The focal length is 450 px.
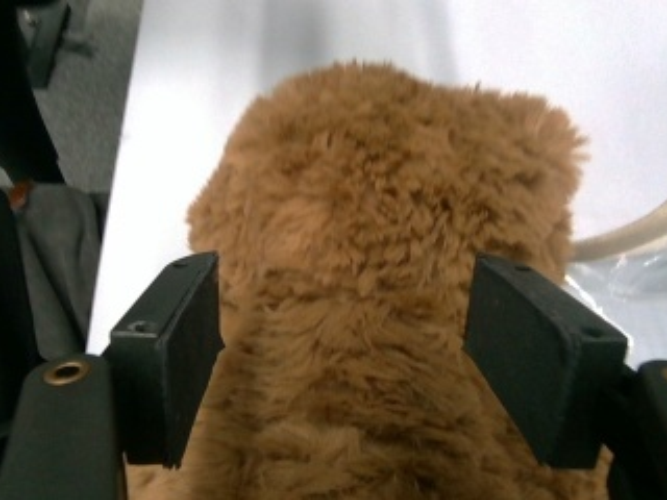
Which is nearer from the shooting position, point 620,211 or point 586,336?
point 586,336

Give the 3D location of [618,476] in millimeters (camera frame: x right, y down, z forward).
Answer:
(38, 30, 64)

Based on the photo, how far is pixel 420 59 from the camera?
296 millimetres

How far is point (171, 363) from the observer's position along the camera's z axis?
0.067m

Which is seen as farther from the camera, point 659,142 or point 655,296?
point 659,142

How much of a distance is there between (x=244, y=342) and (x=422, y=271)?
0.047m

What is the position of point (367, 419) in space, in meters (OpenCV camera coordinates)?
(0.007, 0.037, 0.100)

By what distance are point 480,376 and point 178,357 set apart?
59 millimetres

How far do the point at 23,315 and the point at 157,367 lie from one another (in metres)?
0.293

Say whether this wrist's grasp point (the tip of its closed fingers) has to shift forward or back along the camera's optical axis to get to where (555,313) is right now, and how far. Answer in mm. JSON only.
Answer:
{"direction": "back", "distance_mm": 40}

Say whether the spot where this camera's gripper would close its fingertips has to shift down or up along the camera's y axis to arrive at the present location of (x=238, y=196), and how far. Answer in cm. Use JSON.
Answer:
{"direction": "up", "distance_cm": 2.2}

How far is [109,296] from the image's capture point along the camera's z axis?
22.0cm

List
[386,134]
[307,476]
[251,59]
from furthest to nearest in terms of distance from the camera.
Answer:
1. [251,59]
2. [386,134]
3. [307,476]

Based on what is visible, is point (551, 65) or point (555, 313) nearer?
point (555, 313)

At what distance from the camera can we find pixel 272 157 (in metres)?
0.128

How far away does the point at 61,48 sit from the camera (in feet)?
3.736

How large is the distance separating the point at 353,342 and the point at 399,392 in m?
0.015

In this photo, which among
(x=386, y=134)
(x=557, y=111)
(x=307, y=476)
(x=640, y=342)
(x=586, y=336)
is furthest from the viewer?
(x=640, y=342)

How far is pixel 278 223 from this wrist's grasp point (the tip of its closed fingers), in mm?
23

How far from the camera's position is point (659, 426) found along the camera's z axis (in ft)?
0.187

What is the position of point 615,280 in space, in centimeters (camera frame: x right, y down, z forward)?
(14.5, 1.6, 24.3)

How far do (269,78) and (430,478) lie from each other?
0.249m

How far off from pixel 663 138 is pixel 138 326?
321mm

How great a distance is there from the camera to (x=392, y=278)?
0.117 metres

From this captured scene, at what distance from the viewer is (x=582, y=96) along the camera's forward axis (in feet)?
0.957

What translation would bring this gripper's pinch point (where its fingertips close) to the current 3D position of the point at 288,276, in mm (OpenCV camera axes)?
(-12, 0, 6)

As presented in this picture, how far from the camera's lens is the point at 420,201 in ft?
0.404
